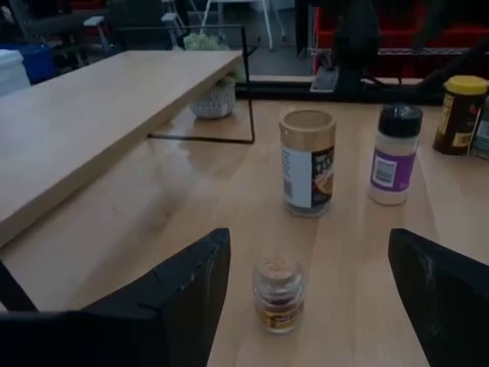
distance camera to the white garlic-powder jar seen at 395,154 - 356 mm
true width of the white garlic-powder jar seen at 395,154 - 43 mm
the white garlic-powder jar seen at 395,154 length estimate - 115 mm
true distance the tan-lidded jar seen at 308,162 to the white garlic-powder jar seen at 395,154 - 99 mm
